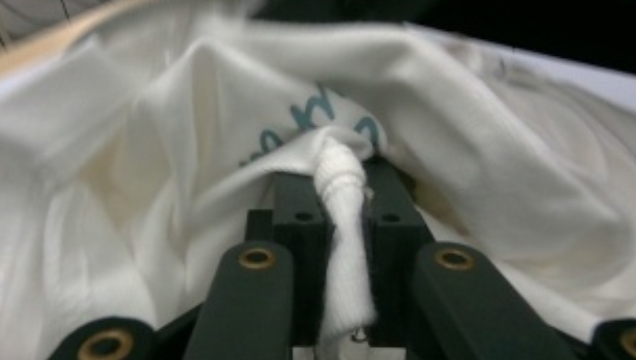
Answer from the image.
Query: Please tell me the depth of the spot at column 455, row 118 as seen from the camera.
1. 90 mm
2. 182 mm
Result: 1
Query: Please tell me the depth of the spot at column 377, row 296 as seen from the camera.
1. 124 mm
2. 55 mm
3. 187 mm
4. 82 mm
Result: 4
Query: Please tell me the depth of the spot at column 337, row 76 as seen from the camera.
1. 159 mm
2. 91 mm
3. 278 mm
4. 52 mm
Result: 2
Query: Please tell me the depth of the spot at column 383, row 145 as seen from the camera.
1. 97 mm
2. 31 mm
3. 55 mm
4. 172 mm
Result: 1
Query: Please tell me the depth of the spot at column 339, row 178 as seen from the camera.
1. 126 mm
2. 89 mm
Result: 2
